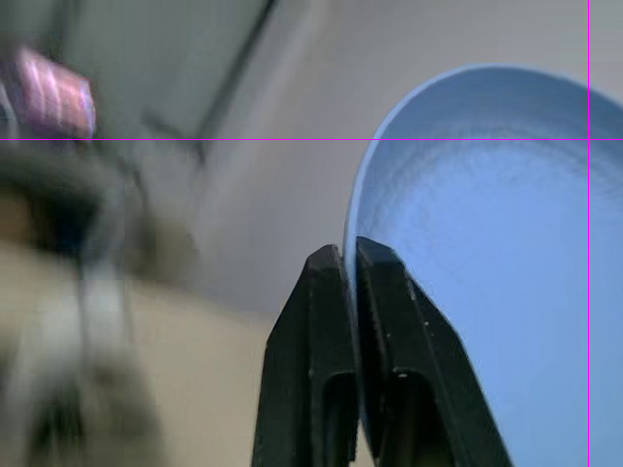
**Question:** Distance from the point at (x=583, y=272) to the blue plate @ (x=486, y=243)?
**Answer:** approximately 43 mm

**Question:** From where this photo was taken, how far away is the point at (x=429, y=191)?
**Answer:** approximately 131 mm

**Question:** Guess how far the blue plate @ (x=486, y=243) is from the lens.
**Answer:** approximately 131 mm

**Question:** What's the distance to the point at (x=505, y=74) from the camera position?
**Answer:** approximately 136 mm

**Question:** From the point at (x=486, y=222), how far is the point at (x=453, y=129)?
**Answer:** approximately 35 mm

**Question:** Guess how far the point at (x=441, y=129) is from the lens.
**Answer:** approximately 134 mm

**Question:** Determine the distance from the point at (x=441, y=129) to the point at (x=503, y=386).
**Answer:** approximately 86 mm

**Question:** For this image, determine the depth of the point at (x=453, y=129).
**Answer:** approximately 136 mm

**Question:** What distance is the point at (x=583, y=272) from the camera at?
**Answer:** approximately 141 mm

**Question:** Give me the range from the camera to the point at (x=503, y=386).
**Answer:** approximately 117 mm

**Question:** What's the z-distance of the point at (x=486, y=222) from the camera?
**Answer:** approximately 134 mm

